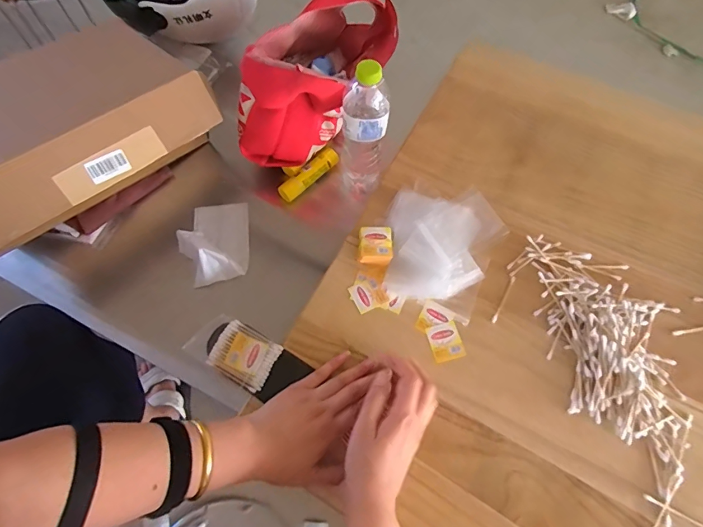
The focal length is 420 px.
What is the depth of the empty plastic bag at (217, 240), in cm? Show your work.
Opposite edges: (212, 206), (212, 284)
Physical span ≈ 11.7 cm
Span in the image = 284 - 206 = 78 px
Distance = focal length * physical span / span in the image = 420 * 11.7 / 78 = 63.0 cm
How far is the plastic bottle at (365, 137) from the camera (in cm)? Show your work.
Opposite edges: (368, 59), (360, 197)
Physical span ≈ 20.1 cm
Span in the image = sqrt((368 - 360)^2 + (197 - 59)^2) = 138 px
Distance = focal length * physical span / span in the image = 420 * 20.1 / 138 = 61.2 cm
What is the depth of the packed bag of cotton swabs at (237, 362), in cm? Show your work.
Opposite edges: (188, 339), (261, 387)
Physical span ≈ 10.6 cm
Span in the image = sqrt((261 - 188)^2 + (387 - 339)^2) = 87 px
Distance = focal length * physical span / span in the image = 420 * 10.6 / 87 = 51.2 cm
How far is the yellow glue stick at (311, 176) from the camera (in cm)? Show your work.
Opposite edges: (278, 195), (334, 149)
Physical span ≈ 11.7 cm
Span in the image = sqrt((334 - 278)^2 + (195 - 149)^2) = 72 px
Distance = focal length * physical span / span in the image = 420 * 11.7 / 72 = 68.2 cm
